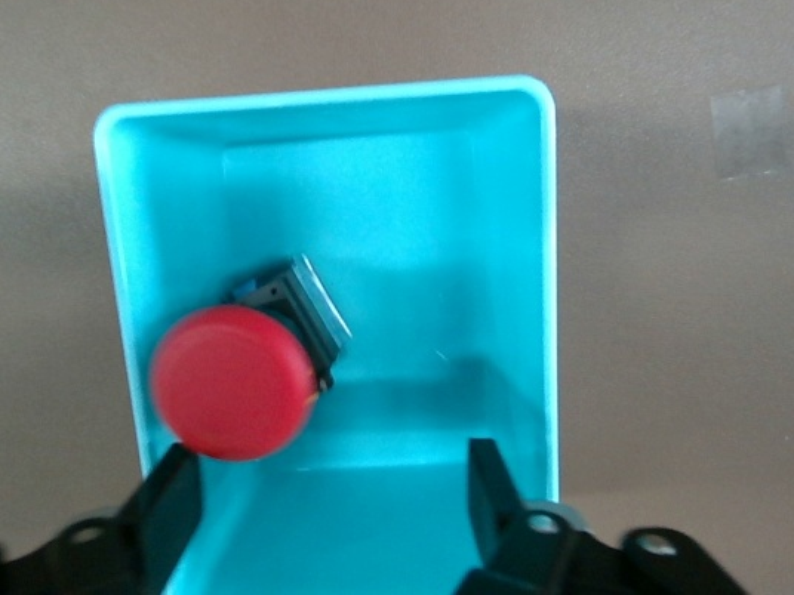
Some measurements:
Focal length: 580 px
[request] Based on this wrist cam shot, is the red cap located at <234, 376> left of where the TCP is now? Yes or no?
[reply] Yes
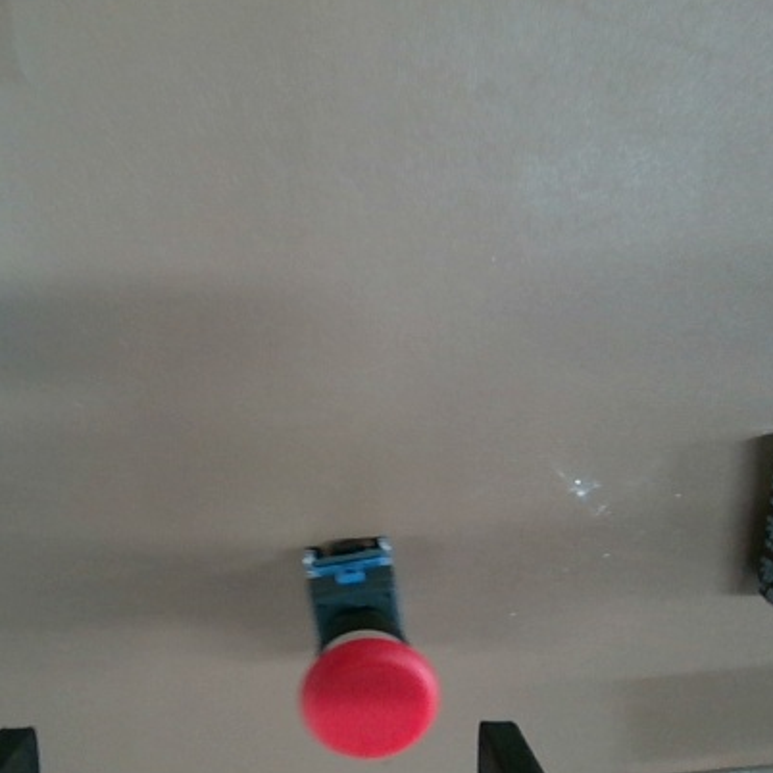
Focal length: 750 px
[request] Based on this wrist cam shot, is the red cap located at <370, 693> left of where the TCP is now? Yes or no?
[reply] No
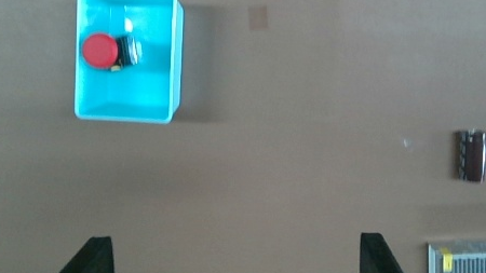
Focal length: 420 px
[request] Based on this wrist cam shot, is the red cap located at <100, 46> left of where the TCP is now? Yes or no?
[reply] Yes
